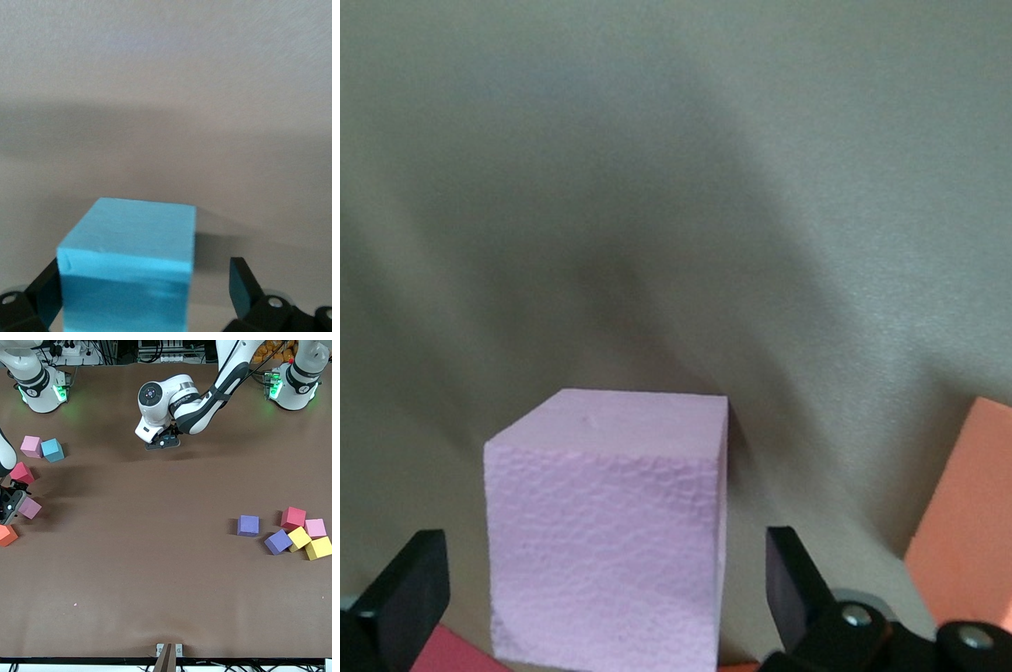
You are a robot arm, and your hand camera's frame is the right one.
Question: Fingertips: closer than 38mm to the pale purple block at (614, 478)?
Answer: no

